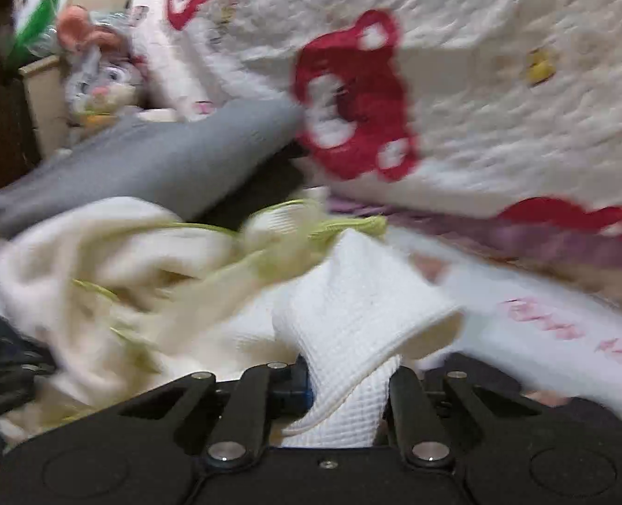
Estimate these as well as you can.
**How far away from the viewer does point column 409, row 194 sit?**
0.471 m

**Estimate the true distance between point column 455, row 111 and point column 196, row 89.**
0.536 m

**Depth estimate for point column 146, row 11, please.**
0.645 m

